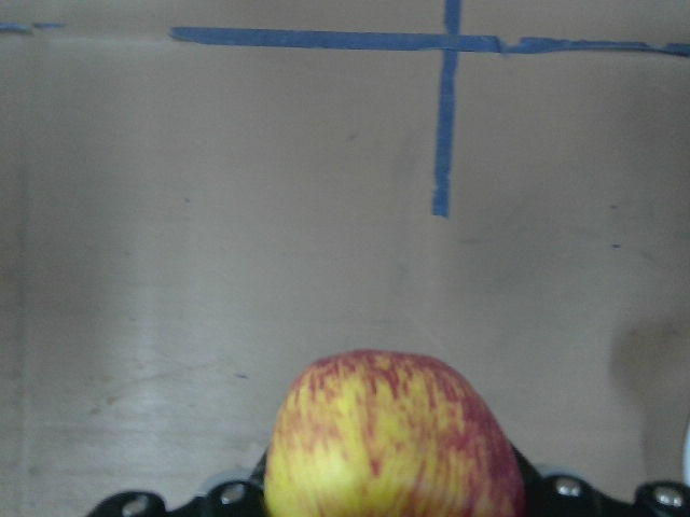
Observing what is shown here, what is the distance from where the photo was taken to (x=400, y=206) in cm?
29.7

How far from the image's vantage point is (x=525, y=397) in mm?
303

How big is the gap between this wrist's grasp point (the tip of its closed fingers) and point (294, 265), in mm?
155

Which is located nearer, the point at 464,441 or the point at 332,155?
the point at 464,441

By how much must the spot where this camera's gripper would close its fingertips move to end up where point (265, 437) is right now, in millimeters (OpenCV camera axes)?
(-63, 51, 143)

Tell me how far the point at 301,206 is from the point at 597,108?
186 mm

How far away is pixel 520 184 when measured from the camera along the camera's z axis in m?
0.297

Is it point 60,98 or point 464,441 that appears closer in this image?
point 464,441

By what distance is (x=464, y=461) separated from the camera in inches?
4.14

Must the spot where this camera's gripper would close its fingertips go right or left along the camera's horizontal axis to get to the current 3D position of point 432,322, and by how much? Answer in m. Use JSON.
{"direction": "right", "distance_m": 0.038}

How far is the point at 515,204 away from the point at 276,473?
233mm

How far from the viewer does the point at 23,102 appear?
292 mm

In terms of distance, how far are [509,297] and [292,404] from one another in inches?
8.25

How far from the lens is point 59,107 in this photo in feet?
0.959

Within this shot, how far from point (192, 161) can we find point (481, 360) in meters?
0.210

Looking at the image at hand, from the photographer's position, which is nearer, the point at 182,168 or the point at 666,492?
the point at 666,492

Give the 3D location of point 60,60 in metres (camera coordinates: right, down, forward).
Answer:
(-0.171, -0.114, 0.291)

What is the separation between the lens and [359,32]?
11.53 inches

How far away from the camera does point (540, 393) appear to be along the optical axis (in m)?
0.303

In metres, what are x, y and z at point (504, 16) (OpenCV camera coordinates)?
(0.090, -0.141, 0.293)

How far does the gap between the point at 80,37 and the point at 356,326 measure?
23.6 centimetres

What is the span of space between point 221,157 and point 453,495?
241 millimetres

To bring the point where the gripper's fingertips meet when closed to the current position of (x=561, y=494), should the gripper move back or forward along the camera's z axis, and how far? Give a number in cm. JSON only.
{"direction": "back", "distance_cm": 5.2}

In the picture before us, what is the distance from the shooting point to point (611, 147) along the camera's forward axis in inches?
11.67

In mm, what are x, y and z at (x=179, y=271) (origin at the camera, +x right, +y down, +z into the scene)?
(-103, 10, 297)
